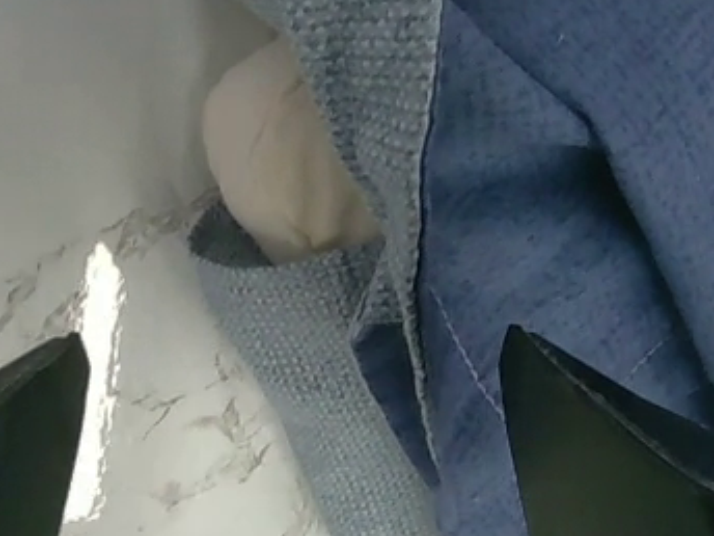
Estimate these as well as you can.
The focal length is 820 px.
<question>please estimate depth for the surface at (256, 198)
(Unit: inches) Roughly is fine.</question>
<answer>roughly 8 in</answer>
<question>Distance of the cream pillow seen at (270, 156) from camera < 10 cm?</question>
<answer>nope</answer>
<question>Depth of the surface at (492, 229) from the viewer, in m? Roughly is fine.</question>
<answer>roughly 0.17 m</answer>
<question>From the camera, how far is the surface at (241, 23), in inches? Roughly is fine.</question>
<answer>roughly 9 in</answer>
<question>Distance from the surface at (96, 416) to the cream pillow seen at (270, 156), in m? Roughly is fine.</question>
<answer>roughly 0.10 m</answer>
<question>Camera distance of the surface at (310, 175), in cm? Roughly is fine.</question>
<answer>roughly 19 cm</answer>
